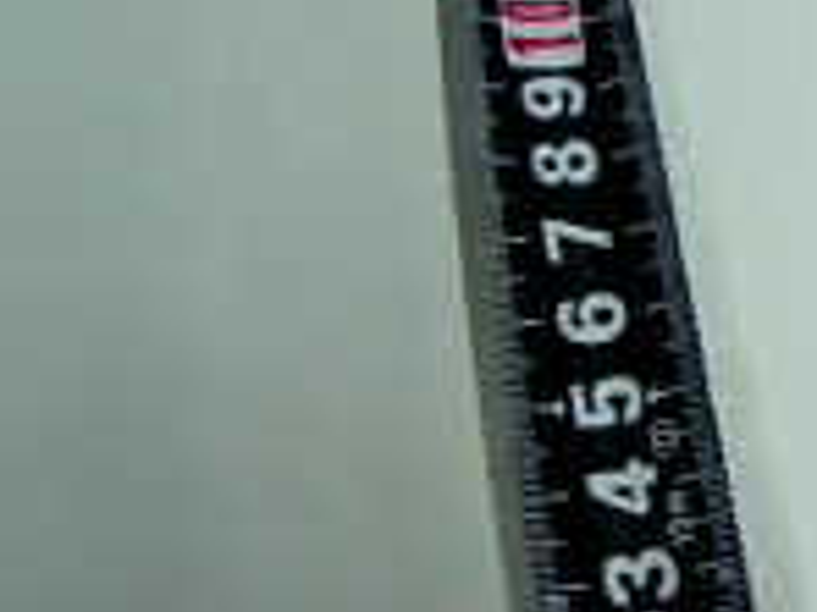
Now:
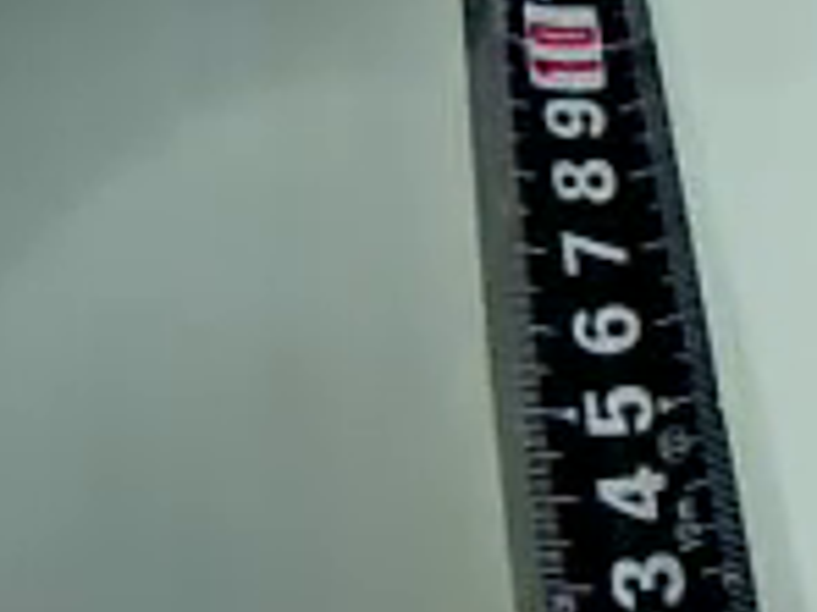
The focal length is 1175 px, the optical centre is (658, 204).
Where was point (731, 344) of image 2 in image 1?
out of view
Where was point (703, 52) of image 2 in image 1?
out of view
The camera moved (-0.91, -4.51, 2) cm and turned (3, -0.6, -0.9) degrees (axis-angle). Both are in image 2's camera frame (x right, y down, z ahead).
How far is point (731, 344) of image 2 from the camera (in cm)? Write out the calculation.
Same point in image 1: out of view, so can't triangulate
Depth ≈ 14.8 cm
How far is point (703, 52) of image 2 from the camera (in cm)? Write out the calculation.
Same point in image 1: out of view, so can't triangulate
Depth ≈ 16.6 cm
